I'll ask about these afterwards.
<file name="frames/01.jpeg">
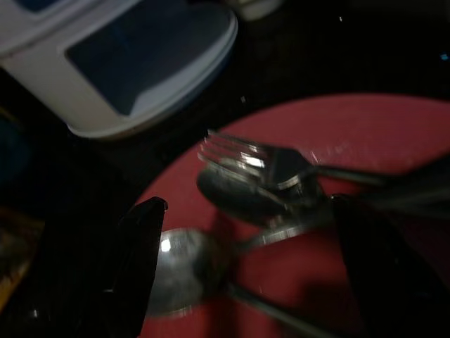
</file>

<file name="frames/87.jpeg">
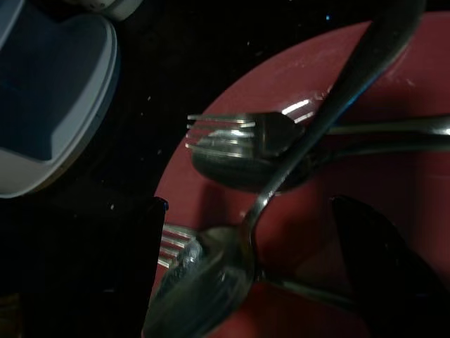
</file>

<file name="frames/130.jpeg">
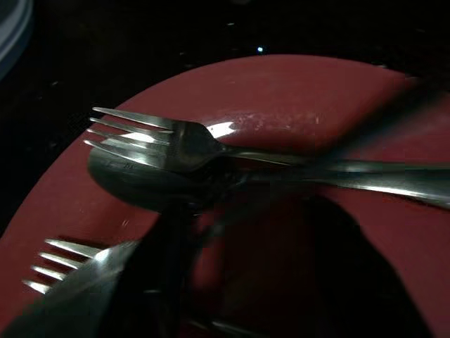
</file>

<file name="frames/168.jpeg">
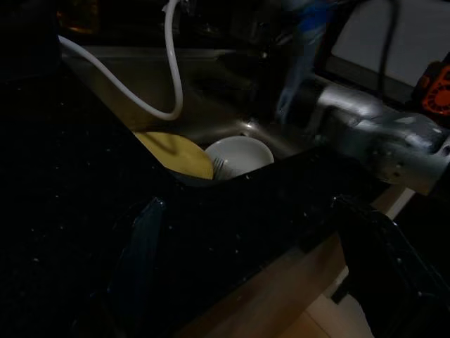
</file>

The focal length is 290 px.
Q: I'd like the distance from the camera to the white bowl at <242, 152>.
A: Approx. 603 mm
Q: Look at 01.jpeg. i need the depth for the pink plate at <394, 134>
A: Approx. 140 mm
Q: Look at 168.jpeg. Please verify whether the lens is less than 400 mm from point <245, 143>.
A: No
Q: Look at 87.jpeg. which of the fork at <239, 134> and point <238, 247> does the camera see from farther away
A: The fork at <239, 134>
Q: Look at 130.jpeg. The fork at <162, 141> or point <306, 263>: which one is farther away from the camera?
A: The fork at <162, 141>
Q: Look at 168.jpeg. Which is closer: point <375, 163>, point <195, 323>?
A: Point <195, 323>
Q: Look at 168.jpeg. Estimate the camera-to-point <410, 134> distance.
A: Approx. 233 mm
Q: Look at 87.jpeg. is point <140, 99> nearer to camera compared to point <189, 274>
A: No
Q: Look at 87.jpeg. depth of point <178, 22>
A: Approx. 265 mm
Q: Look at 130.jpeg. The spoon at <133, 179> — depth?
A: Approx. 114 mm
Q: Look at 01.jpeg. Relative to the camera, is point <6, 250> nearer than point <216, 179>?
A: No
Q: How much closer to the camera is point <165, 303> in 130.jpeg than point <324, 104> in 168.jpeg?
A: 206 mm
